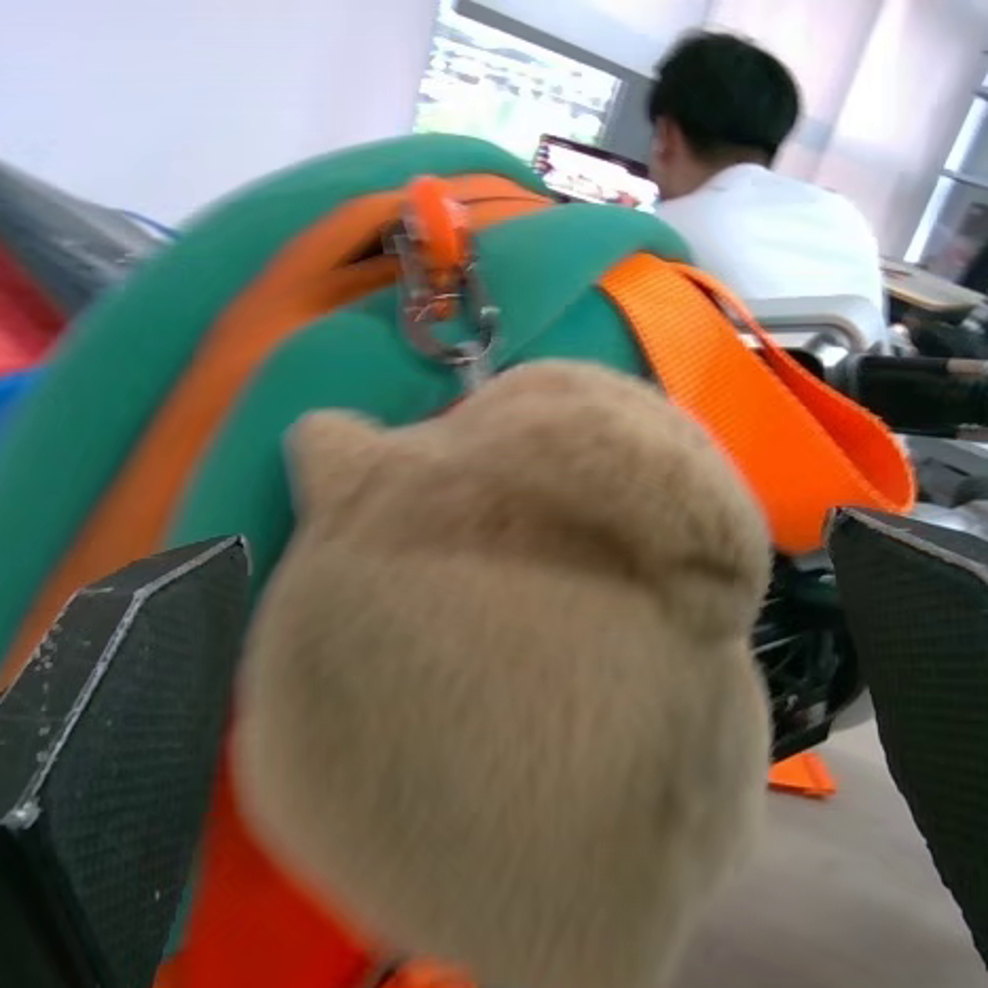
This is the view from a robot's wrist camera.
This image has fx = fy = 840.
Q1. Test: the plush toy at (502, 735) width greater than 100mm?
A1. no

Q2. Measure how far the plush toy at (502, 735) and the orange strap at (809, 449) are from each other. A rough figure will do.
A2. 9cm

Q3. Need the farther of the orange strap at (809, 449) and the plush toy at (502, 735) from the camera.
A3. the orange strap

